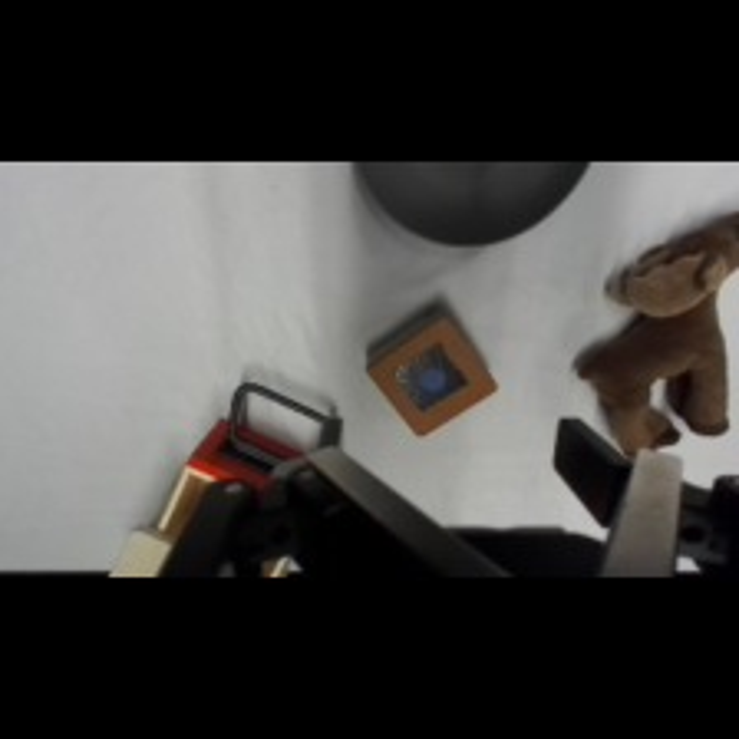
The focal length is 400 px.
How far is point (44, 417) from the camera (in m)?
0.414
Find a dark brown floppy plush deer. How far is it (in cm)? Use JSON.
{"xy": [677, 338], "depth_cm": 32.7}
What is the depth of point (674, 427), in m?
0.388
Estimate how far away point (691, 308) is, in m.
0.322
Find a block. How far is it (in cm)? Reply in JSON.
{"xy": [430, 371], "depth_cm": 35.3}
